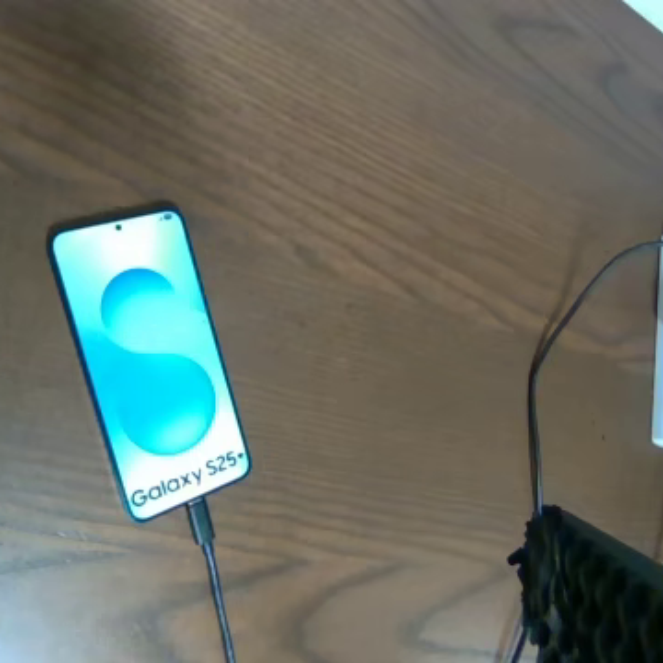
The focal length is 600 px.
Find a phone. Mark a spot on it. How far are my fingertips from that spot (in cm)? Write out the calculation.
Where the fingertips would meet: at (246, 544), depth ≈ 9.5 cm
Phone: at (120, 251), depth ≈ 31.1 cm
Forward = object depth - fingertip depth = 31.1 - 9.5 = 21.6 cm
Right of the fingertips ≈ -6.8 cm
Down from the fingertips ≈ -7.6 cm
Straight-line distance = √(forward² + right² + down²) = √(21.6² + (-6.8)² + (-7.6)²) = 23.9 cm
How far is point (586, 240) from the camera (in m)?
0.518
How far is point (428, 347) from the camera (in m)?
0.422
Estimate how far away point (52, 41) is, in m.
0.310
